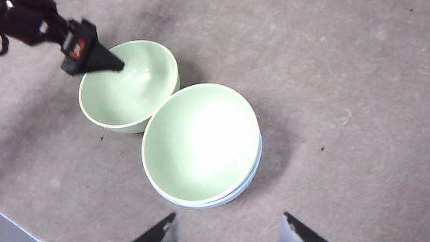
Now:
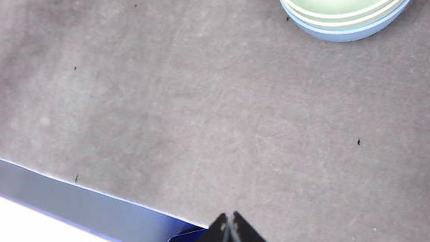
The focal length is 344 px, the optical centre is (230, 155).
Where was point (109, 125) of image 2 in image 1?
[122, 206]
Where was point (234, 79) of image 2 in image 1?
[261, 192]
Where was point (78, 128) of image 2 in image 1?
[88, 200]
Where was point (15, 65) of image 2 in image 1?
[40, 118]
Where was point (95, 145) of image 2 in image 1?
[101, 223]
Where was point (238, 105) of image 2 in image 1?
[260, 220]
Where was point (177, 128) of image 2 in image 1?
[192, 227]
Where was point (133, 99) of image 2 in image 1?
hidden
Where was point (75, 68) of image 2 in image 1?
[101, 138]
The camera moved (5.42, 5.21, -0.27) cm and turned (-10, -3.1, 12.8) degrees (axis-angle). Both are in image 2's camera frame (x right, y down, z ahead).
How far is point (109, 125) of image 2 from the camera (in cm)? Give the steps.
Match in image 1: (122, 206)
Lens distortion: small
Without the rotation = (122, 206) rotated by (10, 3.1, -12.8) degrees = (150, 166)
Parallax in x = 150 - 109 = 41 px
Pixels from centre = 150 - 230 = -80 px
Depth = (focal length * move right - pixels from centre * move ahead) / parallax = (344 * 5.42 - (-80) * (-0.27)) / 41 = (1864.48 - 21.6) / 41 = 1842.88 / 41 = 44.9 cm
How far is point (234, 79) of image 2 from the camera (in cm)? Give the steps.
Match in image 1: (261, 192)
Lens distortion: small
Without the rotation = (261, 192) rotated by (10, 3.1, -12.8) degrees = (280, 122)
Parallax in x = 280 - 234 = 46 px
Pixels from centre = 280 - 230 = 50 px
Depth = (focal length * move right - pixels from centre * move ahead) / parallax = (344 * 5.42 - 50 * (-0.27)) / 46 = (1864.48 - (-13.5)) / 46 = 1877.98 / 46 = 40.8 cm
